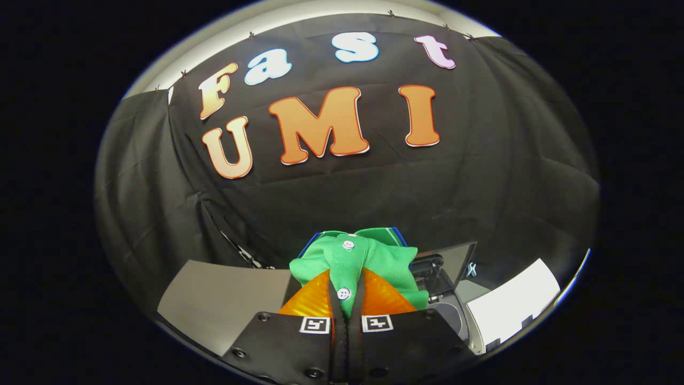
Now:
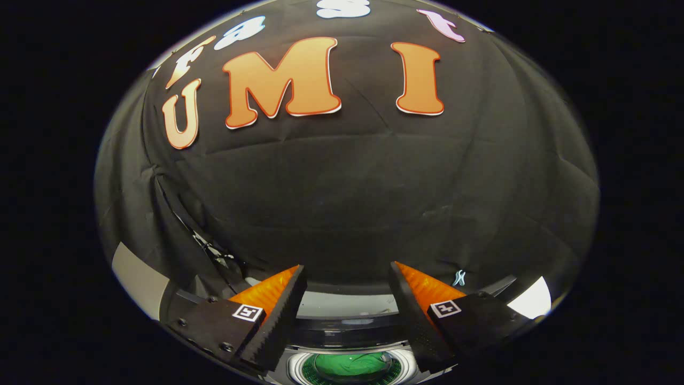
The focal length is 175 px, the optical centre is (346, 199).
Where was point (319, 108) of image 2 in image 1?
[354, 149]
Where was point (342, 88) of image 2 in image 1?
[367, 131]
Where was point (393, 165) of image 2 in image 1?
[407, 184]
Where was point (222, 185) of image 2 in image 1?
[276, 206]
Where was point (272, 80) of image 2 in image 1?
[317, 127]
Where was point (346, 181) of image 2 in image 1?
[375, 198]
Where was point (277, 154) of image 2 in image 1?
[325, 183]
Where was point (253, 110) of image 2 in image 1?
[304, 150]
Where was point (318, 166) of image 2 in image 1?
[355, 189]
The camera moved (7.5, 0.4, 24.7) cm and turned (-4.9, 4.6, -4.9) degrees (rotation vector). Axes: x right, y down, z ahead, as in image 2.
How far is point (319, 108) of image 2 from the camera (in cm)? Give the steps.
In image 1: (354, 149)
Lens distortion: too large to triangulate
Estimated depth ≈ 45.3 cm
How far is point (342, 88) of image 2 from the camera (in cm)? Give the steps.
In image 1: (367, 131)
Lens distortion: too large to triangulate
Estimated depth ≈ 41.6 cm
